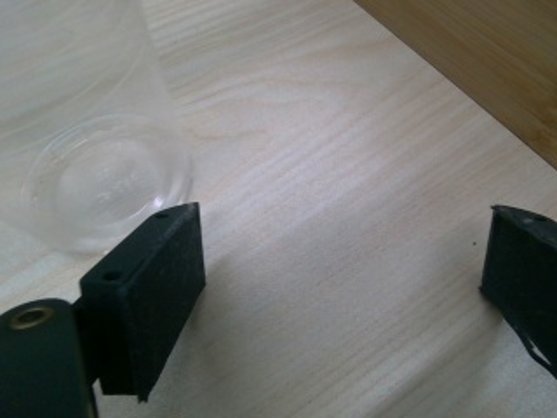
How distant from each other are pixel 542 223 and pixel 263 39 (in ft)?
0.402

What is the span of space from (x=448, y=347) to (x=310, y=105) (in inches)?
3.49

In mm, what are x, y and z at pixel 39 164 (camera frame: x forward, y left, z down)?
(127, 76, -14)

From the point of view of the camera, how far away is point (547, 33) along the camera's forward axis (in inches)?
3.74

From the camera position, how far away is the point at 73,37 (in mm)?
161

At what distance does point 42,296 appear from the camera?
0.354ft

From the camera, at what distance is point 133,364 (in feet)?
0.210

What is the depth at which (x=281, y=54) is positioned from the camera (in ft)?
0.483

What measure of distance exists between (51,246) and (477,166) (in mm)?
131

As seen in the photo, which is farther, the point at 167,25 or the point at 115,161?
the point at 167,25

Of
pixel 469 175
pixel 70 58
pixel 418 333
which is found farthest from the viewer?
pixel 70 58

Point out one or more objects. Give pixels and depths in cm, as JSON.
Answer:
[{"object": "cup", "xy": [93, 166], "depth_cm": 12.3}]

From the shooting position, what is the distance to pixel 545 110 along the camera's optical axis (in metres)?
0.106

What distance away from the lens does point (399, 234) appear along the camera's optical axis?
0.107 m

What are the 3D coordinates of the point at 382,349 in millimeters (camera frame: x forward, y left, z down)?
(93, -26, 35)

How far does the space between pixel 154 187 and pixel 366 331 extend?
74mm

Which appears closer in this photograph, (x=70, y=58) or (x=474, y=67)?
(x=474, y=67)

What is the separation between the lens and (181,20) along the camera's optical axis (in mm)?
162
